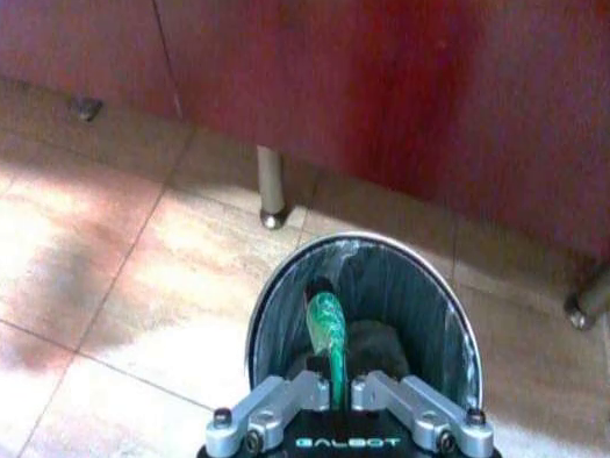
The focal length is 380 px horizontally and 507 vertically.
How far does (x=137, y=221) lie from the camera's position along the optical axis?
0.770 metres

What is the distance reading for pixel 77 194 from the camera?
0.798m

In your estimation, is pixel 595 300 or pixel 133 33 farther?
pixel 595 300

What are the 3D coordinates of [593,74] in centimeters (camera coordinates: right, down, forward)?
(30.3, -12.1, 39.1)

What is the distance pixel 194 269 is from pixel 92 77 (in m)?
0.293

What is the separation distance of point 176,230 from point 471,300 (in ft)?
1.913

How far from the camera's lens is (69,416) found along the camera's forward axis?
597 mm

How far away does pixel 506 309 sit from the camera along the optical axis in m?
0.695

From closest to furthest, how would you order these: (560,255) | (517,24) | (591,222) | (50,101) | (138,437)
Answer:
(517,24)
(591,222)
(138,437)
(560,255)
(50,101)

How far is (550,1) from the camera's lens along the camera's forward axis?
0.367 m

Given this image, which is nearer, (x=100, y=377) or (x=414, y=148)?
(x=414, y=148)

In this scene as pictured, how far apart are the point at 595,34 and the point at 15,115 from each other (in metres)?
1.098

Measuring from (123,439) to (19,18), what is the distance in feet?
1.701

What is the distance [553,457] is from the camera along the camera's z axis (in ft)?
1.894

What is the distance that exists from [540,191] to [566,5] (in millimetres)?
185

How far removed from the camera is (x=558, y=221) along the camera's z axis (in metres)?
0.506

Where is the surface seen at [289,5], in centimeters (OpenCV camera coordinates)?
(-1.8, -19.8, 45.4)

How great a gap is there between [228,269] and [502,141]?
1.606 feet

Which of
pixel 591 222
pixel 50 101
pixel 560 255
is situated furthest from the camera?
pixel 50 101

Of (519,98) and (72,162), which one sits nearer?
(519,98)

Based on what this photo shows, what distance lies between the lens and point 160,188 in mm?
809

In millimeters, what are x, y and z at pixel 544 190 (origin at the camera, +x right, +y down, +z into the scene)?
(313, -38, 485)

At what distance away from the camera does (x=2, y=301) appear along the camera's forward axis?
68.5cm
